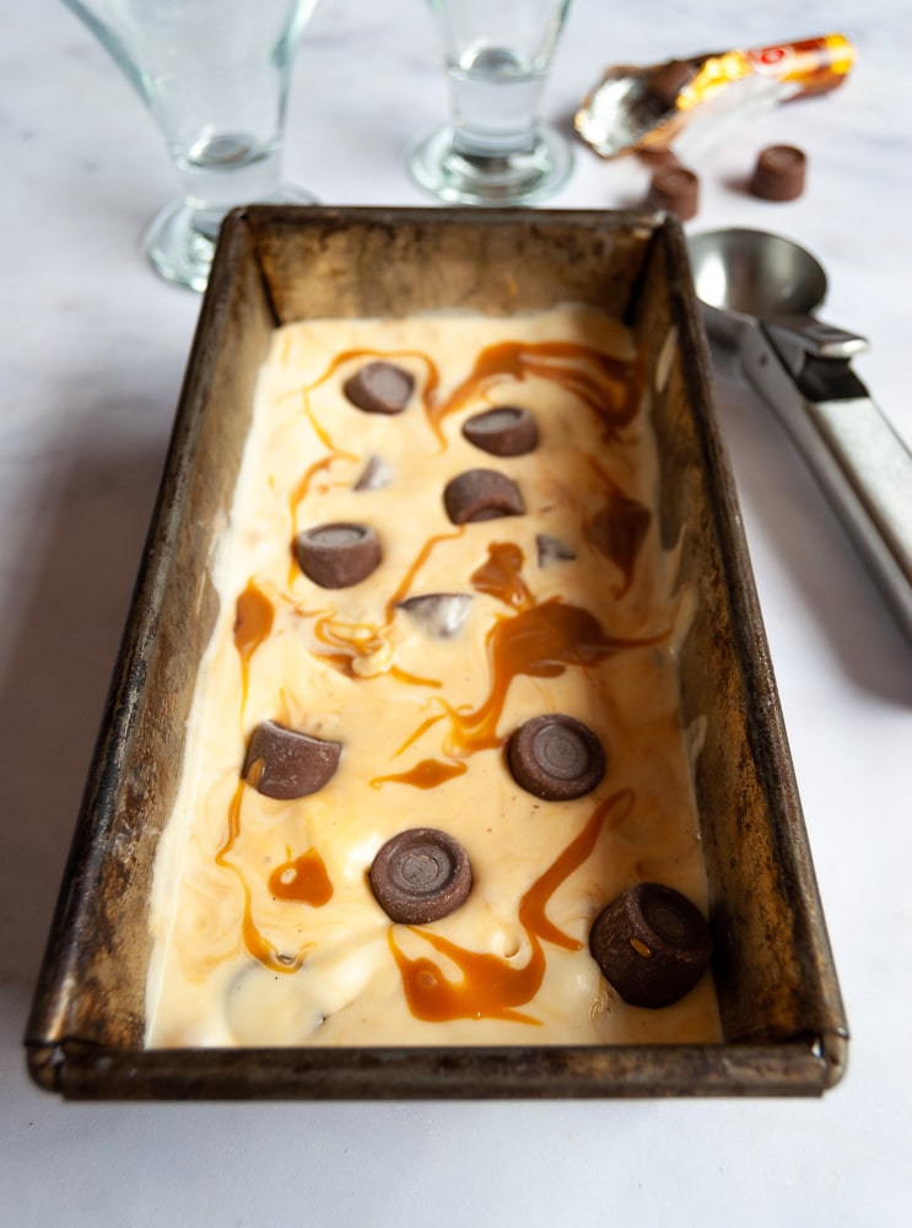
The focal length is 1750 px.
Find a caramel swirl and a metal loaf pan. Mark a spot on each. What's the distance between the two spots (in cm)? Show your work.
Caramel swirl: pixel (495, 971), depth ≈ 33.8 cm
Metal loaf pan: pixel (713, 679), depth ≈ 35.6 cm
Gap across the image ≈ 7.2 cm
Depth gap = 35.6 - 33.8 = 1.8 cm
Straight-line distance = sqrt(gap across the image^2 + depth gap^2) = sqrt(7.2^2 + 1.8^2) = 7.4 cm
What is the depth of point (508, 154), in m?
0.526
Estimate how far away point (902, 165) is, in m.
0.537
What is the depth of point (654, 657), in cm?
38.4
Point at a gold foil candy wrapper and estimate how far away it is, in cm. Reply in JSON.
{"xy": [705, 93], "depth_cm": 52.5}
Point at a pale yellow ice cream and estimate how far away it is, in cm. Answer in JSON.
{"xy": [430, 707], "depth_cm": 37.8}
